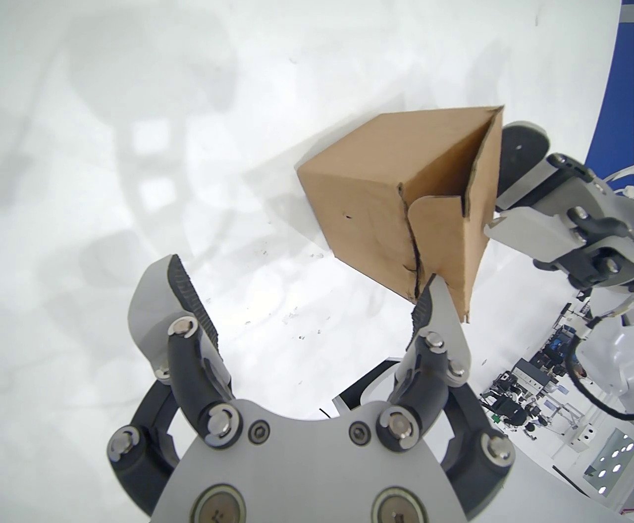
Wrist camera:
the surface at (230, 296) distance from viewpoint	18 cm
the surface at (79, 187) distance from viewpoint	11 cm
the surface at (166, 209) distance from viewpoint	13 cm
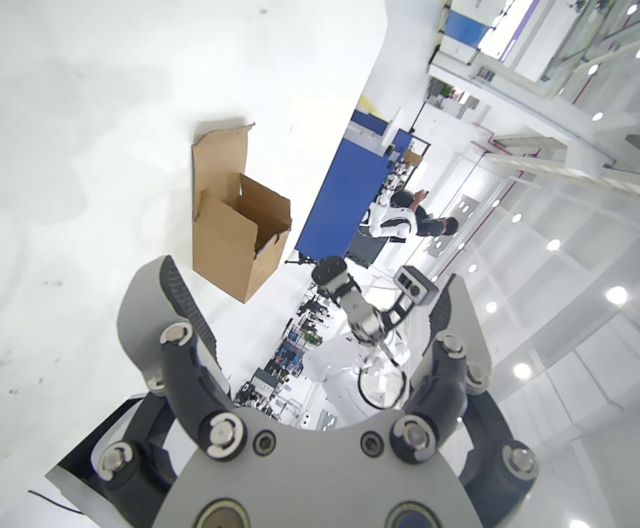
the surface at (533, 210) distance from viewpoint	533 cm
the surface at (564, 37) distance from viewpoint	385 cm
the surface at (386, 208) distance from viewpoint	230 cm
